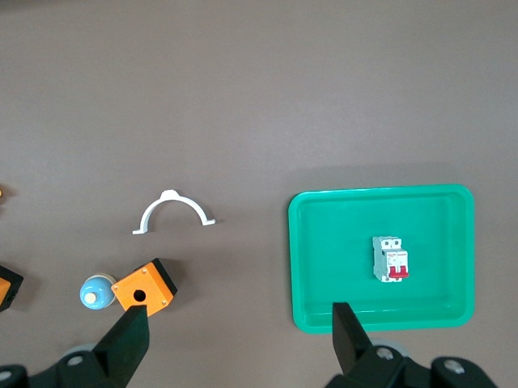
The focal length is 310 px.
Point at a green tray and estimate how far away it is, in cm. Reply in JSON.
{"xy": [303, 267], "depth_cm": 59.0}
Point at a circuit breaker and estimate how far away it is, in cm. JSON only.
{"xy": [389, 259], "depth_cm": 51.9}
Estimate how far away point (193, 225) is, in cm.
58.7
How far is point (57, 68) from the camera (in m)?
0.57
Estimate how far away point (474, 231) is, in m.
0.58
